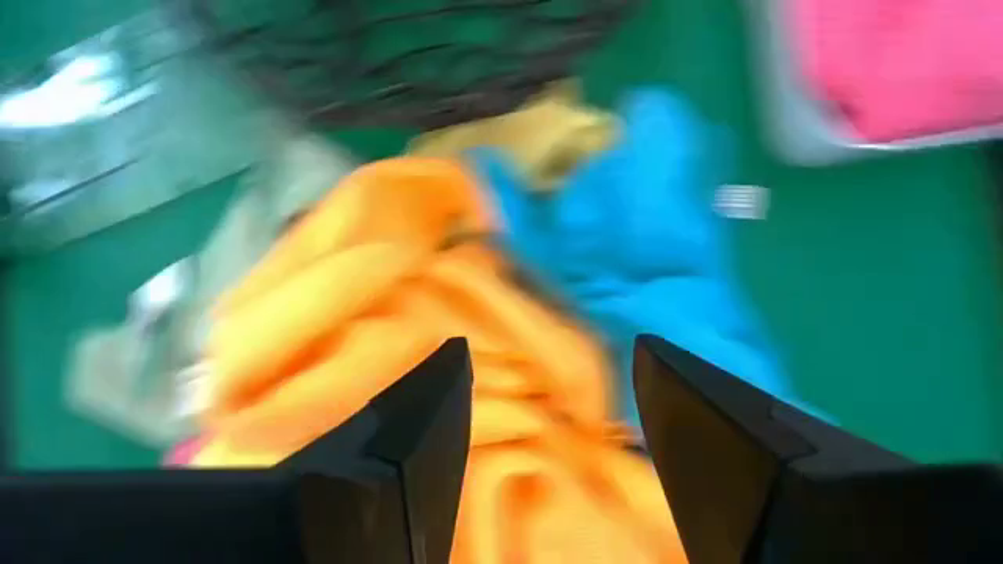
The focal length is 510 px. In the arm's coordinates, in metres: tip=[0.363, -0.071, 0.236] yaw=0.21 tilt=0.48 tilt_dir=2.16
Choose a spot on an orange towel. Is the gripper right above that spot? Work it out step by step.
Orange towel: pixel (394, 300)
Spot straight below the gripper: (571, 342)
Offset right in the picture ≈ -0.080 m
Offset up in the picture ≈ 0.019 m
Picture right, in the arm's axes = (cos(yaw), sin(yaw)) = (cos(0.21), sin(0.21)) = (0.978, 0.208)
Picture up, in the arm's axes = (-sin(yaw), cos(yaw)) = (-0.208, 0.978)
Move = offset right × picture right + offset up × picture up = -0.080 × (0.978, 0.208) + 0.019 × (-0.208, 0.978) = (-0.082, 0.002) m
New position = tip + move = (0.363, -0.071) + (-0.082, 0.002) = (0.281, -0.069) m
Distance to move = √((-0.082)² + 0.002²) = 0.082 m
Lined up (within 0.02 m)? 0.082 ≥ 0.02, so no
